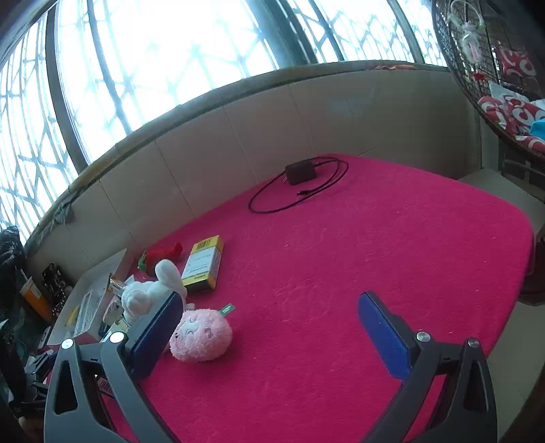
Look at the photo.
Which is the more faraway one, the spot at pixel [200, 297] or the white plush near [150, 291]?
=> The spot at pixel [200, 297], I'd say.
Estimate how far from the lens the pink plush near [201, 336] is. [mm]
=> I'd estimate 173 mm.
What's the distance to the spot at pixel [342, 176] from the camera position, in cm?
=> Close to 38.5 cm.
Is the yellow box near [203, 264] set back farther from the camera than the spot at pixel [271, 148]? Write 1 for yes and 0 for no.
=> 0
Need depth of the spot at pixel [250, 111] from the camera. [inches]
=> It's 19.6 in away.
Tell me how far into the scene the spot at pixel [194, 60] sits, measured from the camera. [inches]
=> It's about 21.5 in away.
